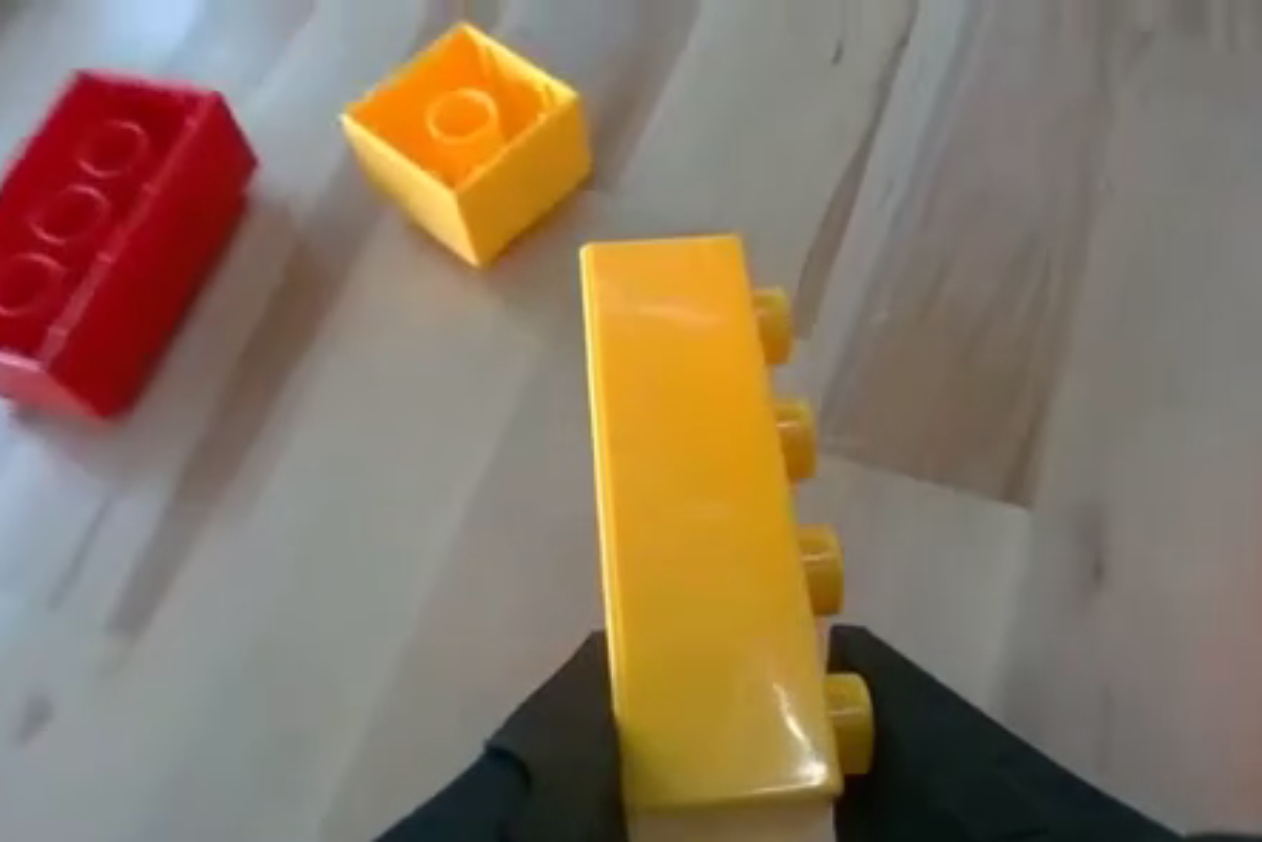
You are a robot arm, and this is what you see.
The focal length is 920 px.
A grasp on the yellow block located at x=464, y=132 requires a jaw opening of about 0.037 meters.
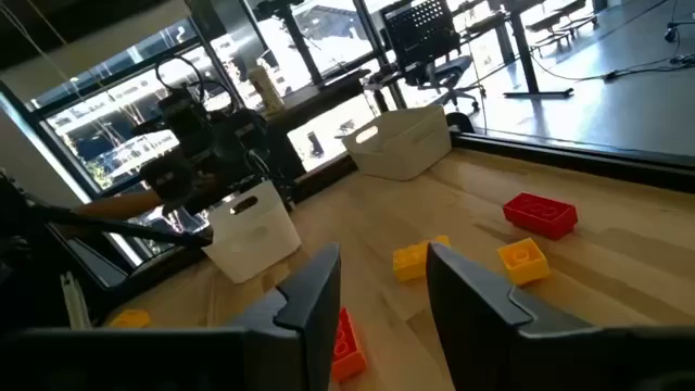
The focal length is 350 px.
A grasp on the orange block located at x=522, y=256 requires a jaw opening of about 0.032 meters.
